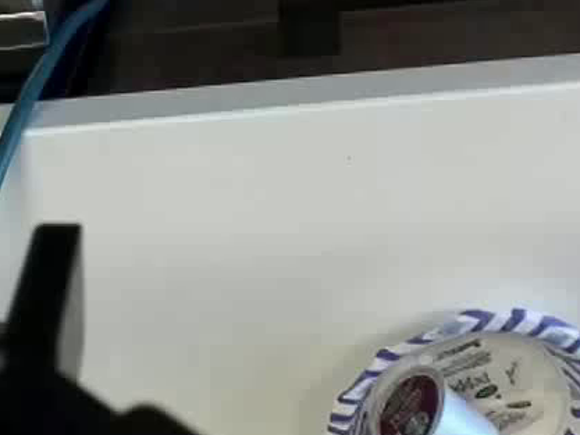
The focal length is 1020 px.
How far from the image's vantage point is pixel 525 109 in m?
0.477

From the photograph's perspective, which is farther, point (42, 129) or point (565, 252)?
point (565, 252)

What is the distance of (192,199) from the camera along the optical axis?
0.484m

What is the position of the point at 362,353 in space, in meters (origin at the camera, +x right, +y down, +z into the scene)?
(0.035, 0.069, 0.533)

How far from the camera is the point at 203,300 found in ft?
1.678

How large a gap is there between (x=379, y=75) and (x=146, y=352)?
0.182m

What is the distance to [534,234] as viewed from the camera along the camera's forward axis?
508mm

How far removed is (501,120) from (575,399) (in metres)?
0.162

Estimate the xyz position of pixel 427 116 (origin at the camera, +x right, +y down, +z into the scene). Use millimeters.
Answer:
(62, -47, 475)

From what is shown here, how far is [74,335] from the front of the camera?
0.140 meters

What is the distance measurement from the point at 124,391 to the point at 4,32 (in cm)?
19.6

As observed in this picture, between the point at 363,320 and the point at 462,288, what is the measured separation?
5.1 centimetres

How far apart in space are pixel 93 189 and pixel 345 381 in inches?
6.57

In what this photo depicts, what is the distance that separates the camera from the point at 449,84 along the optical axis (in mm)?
480

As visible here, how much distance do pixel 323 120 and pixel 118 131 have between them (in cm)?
9.4

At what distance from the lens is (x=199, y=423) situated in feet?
1.795

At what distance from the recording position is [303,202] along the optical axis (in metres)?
0.490

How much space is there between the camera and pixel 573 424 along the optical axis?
556 mm

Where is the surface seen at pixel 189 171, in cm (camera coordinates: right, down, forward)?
(-4.8, -2.2, 47.8)

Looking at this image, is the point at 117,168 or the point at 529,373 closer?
the point at 117,168
